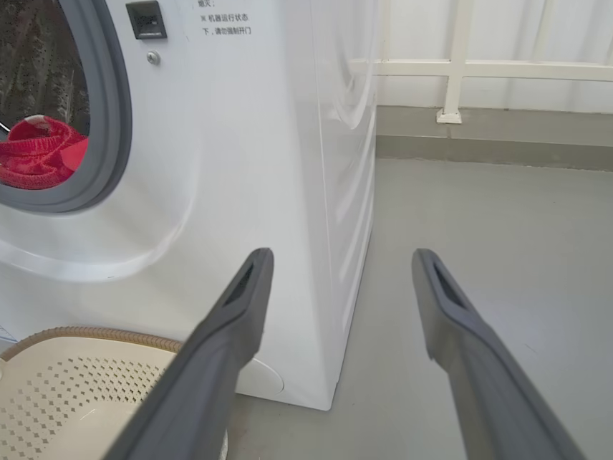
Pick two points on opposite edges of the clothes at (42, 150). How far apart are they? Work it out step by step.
True size ≈ 8.8 cm
Opposite edges: (2, 182), (72, 128)
Apparent size = √((72 − 2)² + (182 − 128)²) = 88 px
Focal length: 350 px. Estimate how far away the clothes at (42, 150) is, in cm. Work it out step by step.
Depth = focal length × true size / apparent size = 350 × 8.8 / 88 = 35.0 cm
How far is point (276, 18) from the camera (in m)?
0.184
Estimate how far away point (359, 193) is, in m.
0.527
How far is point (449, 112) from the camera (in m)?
1.096
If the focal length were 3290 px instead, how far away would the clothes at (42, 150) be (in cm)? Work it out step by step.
Depth = focal length × true size / apparent size = 3290 × 8.8 / 88 = 329.0 cm
